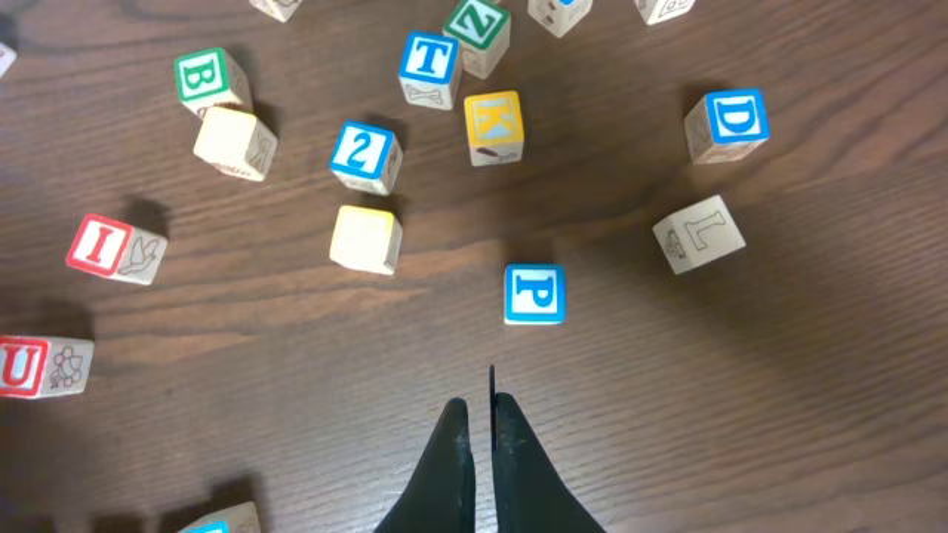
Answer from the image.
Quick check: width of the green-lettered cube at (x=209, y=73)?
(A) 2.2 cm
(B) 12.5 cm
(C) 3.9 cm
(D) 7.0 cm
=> C
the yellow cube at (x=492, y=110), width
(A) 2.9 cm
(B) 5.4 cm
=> A
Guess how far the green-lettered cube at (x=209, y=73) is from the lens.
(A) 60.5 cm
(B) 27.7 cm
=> B
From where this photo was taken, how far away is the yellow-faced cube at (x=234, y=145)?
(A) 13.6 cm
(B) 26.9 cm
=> B
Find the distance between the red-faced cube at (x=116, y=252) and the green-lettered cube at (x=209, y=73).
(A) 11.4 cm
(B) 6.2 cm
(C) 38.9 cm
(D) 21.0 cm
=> A
